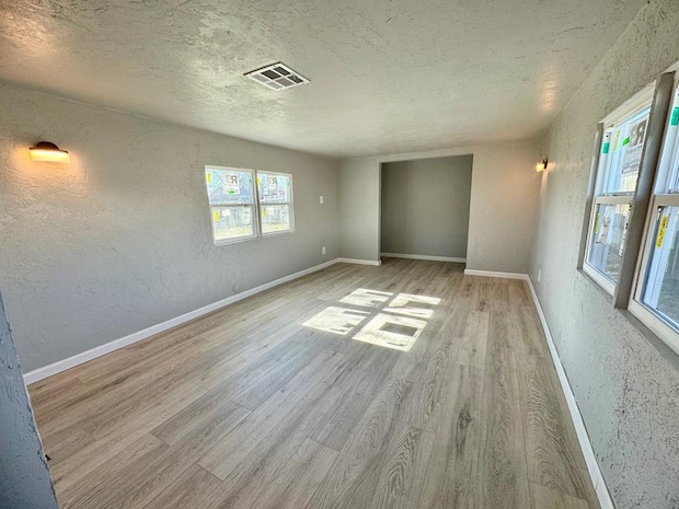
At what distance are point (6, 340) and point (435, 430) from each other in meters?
2.00

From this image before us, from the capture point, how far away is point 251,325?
10.7ft

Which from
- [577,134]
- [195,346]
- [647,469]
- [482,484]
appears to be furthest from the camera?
[195,346]

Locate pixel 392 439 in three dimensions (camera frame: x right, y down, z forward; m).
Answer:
(0.32, 1.11, 1.67)

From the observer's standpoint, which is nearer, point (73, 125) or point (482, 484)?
point (482, 484)

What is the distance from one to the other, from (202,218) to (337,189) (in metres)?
3.39

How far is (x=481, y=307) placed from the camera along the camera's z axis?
3.67 meters

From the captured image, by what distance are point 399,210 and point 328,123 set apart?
3889mm

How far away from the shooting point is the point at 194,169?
343 centimetres

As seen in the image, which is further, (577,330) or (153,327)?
(153,327)

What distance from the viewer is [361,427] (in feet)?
5.80

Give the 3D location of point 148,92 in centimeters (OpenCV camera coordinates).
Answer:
(-153, -130, 227)

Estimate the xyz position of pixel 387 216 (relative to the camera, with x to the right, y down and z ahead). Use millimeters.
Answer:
(1181, -945, 6927)

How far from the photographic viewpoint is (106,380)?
7.62 ft

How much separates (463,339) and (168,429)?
2.59 m

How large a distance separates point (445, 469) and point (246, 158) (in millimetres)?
4149

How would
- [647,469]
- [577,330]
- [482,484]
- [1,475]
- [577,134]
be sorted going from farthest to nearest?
[577,134], [577,330], [482,484], [647,469], [1,475]

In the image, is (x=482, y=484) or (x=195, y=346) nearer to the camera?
(x=482, y=484)

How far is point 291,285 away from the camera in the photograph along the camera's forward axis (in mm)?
4854

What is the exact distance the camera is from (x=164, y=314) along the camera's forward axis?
322 centimetres

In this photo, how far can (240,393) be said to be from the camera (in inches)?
83.6

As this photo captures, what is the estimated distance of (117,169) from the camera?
274cm

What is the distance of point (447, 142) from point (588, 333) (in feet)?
11.9
